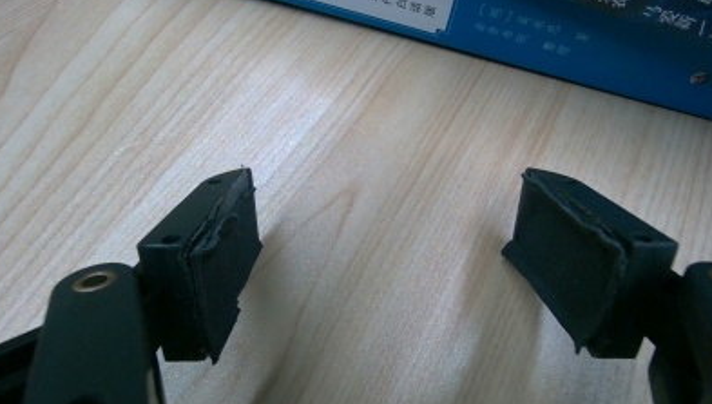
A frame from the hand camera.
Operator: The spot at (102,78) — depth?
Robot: 13 centimeters
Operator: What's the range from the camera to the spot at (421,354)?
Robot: 9 centimeters
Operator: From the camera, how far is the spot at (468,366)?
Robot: 9 centimeters
